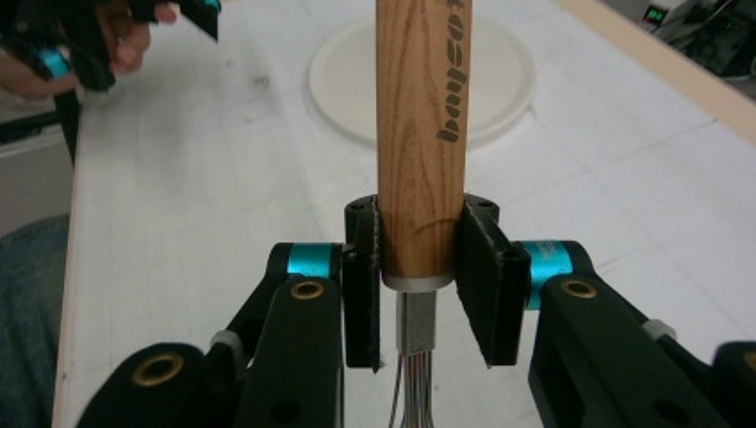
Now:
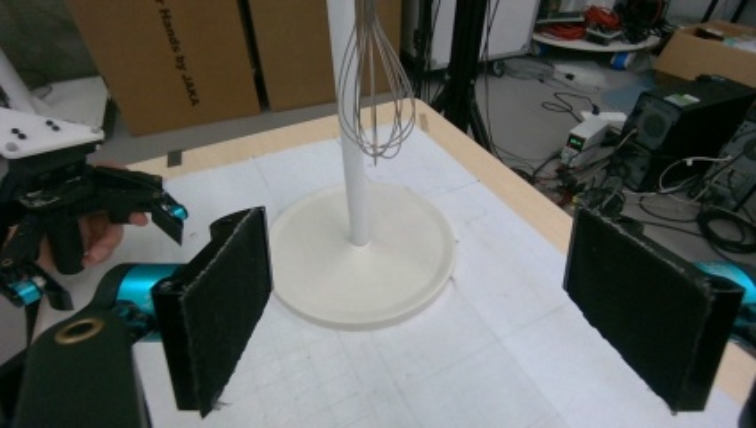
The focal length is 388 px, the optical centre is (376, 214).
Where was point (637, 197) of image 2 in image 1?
[722, 81]
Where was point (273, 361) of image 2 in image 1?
[327, 183]
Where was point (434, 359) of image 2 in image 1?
[511, 186]
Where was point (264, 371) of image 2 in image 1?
[318, 192]
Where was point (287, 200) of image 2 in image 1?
[332, 28]
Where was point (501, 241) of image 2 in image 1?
[592, 72]
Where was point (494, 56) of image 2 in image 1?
out of view
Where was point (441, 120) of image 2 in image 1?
out of view
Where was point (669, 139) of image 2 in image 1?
out of view
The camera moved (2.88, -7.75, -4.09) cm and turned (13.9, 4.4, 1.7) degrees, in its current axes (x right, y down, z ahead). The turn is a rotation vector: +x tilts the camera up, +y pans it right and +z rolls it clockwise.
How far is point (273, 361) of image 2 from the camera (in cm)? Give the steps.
Match in image 1: (327, 183)
Lens distortion: small
Without the rotation = (327, 183) rotated by (-13.9, -4.4, -1.7) degrees = (296, 280)
Disparity in y = 280 − 361 = -81 px
Pixels from centre = 280 − 214 = 66 px
Depth = (focal length × move down − pixels from centre × move ahead) ÷ disparity = (388 × (-7.75) − 66 × (-4.09)) ÷ (-81) = (-3007 − (-269.94)) ÷ (-81) = -2737.06 ÷ (-81) = 33.8 cm
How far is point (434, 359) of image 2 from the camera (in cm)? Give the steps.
Match in image 1: (511, 186)
Lens distortion: small
Without the rotation = (511, 186) rotated by (-13.9, -4.4, -1.7) degrees = (480, 277)
Disparity in y = 277 − 359 = -82 px
Pixels from centre = 277 − 214 = 63 px
Depth = (focal length × move down − pixels from centre × move ahead) ÷ disparity = (388 × (-7.75) − 63 × (-4.09)) ÷ (-82) = (-3007 − (-257.67)) ÷ (-82) = -2749.33 ÷ (-82) = 33.5 cm
